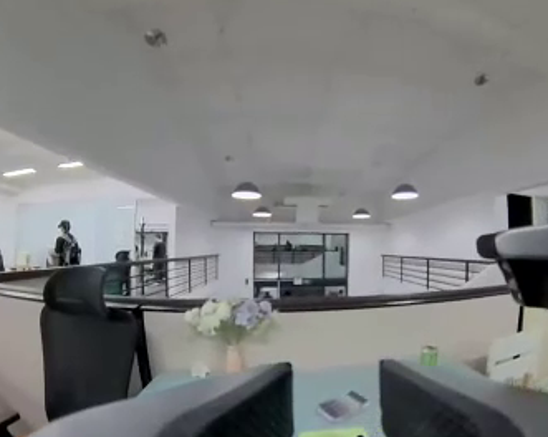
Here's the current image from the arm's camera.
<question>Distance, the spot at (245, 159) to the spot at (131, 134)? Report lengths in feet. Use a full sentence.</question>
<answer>A string stretched from the spot at (245, 159) to the spot at (131, 134) would measure 8.4 feet.</answer>
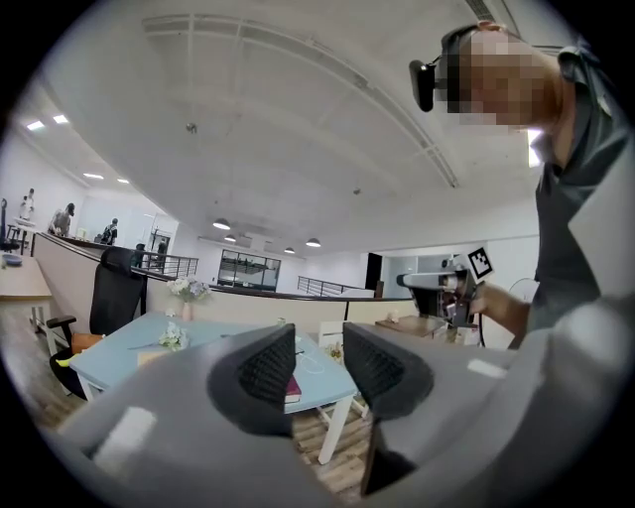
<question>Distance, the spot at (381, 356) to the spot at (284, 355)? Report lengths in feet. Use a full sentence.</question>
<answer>A string stretched from the spot at (381, 356) to the spot at (284, 355) would measure 0.2 feet.</answer>
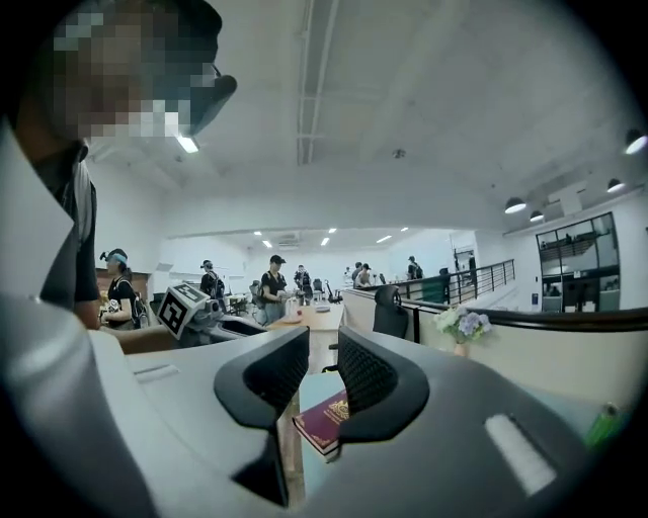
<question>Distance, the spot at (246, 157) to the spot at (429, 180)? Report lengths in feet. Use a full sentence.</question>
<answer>A string stretched from the spot at (246, 157) to the spot at (429, 180) would measure 12.5 feet.</answer>
